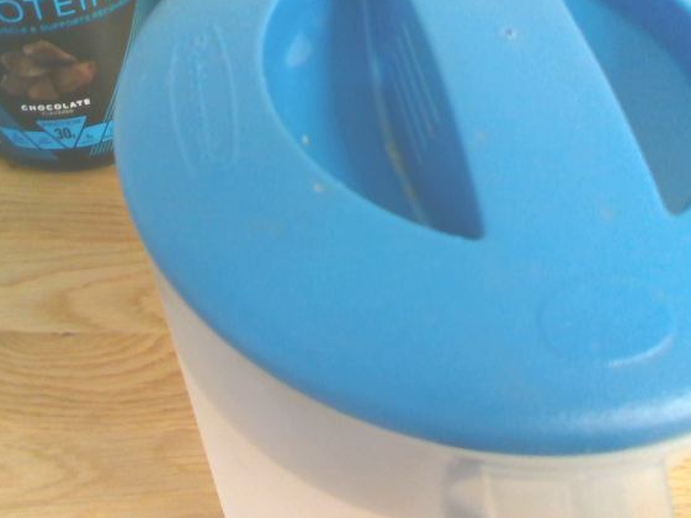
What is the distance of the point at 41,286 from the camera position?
376 mm

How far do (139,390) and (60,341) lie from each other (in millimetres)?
47

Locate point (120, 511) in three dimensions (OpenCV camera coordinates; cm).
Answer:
(-9.5, 10.6, 31.9)

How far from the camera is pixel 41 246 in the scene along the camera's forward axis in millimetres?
389

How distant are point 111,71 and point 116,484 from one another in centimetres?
19.8

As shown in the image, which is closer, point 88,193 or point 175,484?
point 175,484

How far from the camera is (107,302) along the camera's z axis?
1.226 ft

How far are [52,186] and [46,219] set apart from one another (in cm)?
2.3

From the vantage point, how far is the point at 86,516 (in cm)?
31.7

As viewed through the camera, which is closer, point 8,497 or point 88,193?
point 8,497

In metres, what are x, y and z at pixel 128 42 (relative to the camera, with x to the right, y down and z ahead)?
(-0.107, -0.108, 0.370)

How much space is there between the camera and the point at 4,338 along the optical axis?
35.8 cm

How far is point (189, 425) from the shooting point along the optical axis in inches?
13.51

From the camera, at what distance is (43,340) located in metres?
0.359

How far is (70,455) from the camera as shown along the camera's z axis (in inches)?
13.00

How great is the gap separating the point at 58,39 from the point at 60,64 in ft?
0.047

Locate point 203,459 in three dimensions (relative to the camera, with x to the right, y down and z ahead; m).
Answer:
(-0.063, 0.089, 0.335)

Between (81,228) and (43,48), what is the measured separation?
9.5 cm

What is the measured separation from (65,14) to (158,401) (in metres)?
0.182

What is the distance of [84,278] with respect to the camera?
0.380 m
